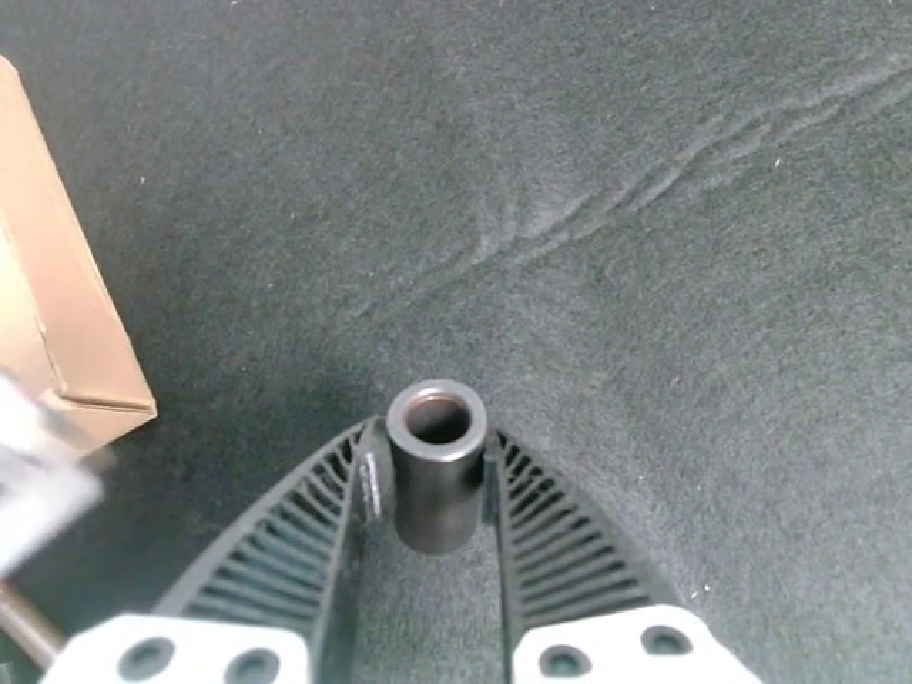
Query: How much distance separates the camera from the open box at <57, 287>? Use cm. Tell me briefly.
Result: The camera sees the open box at <57, 287> at a depth of 18.8 cm.
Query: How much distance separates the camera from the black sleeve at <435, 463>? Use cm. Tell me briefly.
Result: The camera sees the black sleeve at <435, 463> at a depth of 11.8 cm.
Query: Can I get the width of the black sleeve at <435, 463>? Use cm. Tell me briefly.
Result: The estimated width of the black sleeve at <435, 463> is 1.7 cm.
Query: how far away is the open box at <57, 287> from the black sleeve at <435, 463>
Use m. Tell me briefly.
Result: The black sleeve at <435, 463> and the open box at <57, 287> are 0.139 m apart.
